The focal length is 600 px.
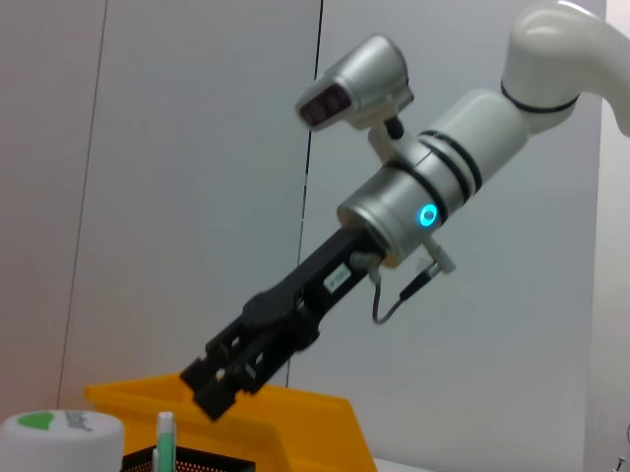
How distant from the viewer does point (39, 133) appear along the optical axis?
1.692 ft

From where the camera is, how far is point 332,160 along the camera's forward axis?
35.19 inches

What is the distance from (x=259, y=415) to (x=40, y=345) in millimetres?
204

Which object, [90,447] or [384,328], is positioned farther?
[384,328]

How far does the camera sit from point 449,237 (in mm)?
809

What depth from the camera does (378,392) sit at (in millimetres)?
827

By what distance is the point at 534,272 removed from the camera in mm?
762

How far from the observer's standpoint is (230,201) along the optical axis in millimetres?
749

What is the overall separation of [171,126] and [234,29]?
0.578 ft

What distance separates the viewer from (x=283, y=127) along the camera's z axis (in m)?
0.853

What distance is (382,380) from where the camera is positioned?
2.710 feet

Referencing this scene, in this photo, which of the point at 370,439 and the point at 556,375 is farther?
the point at 370,439

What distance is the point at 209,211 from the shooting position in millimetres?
713

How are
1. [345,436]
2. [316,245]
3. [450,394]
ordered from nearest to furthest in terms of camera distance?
[345,436] < [450,394] < [316,245]

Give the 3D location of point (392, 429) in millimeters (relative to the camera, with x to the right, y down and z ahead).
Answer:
(113, 258, 813)

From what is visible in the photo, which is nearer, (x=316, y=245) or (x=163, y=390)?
(x=163, y=390)

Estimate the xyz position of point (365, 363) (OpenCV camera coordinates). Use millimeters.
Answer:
(80, 175, 839)

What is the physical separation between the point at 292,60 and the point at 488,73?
27.3cm

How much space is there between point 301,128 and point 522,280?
1.246ft

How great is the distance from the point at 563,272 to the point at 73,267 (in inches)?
22.27

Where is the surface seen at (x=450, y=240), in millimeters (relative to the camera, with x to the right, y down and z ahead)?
(191, 3, 809)

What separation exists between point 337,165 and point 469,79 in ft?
0.715

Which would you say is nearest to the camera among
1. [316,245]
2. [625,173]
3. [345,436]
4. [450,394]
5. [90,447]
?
[90,447]
